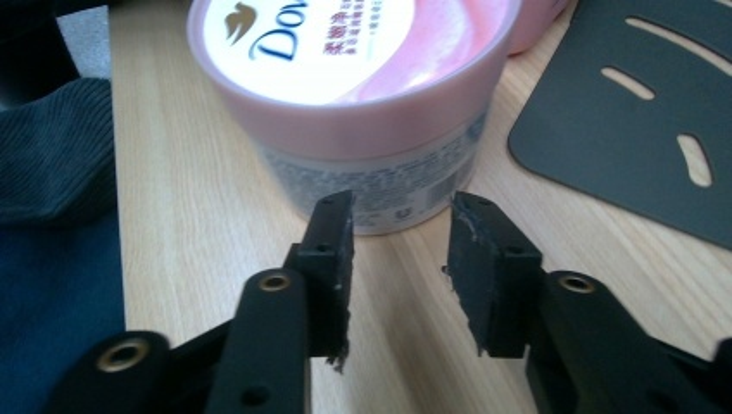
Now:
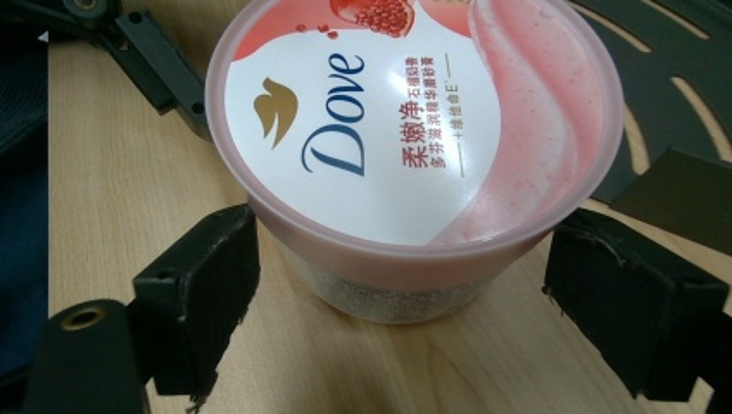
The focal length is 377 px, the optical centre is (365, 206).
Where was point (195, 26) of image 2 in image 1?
hidden
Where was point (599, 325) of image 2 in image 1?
on the gripper
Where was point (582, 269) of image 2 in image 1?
on the gripper
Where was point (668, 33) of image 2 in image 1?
out of view
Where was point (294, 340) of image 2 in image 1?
out of view
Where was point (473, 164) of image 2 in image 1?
moved
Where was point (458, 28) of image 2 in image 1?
out of view
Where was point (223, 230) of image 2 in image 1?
on the gripper
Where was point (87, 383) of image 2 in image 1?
on the gripper
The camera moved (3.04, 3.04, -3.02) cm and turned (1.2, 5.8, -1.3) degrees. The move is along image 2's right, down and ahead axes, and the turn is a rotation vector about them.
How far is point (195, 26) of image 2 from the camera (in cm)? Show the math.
In image 1: hidden, so can't triangulate
Estimated depth ≈ 23.6 cm
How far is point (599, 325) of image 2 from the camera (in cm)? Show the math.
In image 1: it moves with the camera, so can't triangulate
Estimated depth ≈ 7.5 cm
